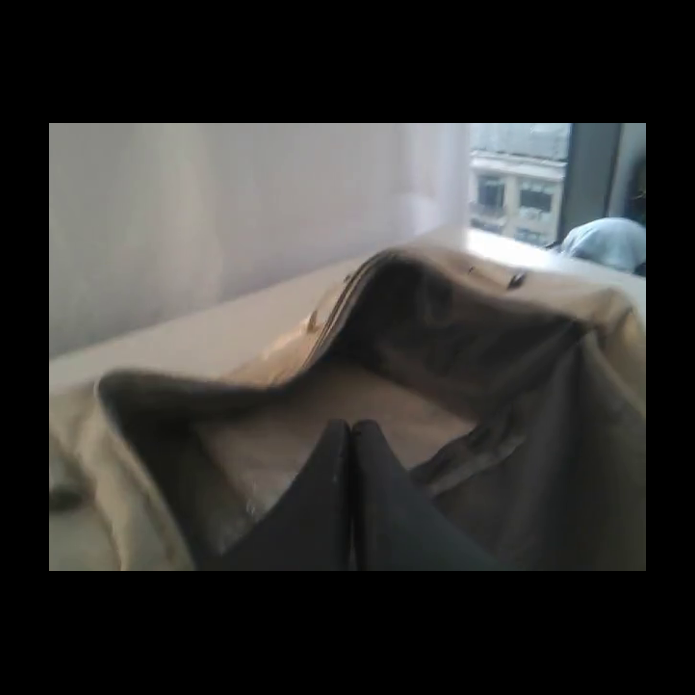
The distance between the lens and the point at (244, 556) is 6.5 cm.
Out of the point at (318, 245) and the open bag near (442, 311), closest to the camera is the open bag near (442, 311).
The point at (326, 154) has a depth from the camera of 81.3 cm.
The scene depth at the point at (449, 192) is 105.0 cm.
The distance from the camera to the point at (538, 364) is 37.0 cm.
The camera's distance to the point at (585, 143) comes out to 208.4 cm.
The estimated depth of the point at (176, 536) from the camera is 24.9 cm.
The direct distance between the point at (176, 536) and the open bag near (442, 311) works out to 29.2 cm.
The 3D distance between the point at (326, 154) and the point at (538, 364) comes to 59.2 cm.
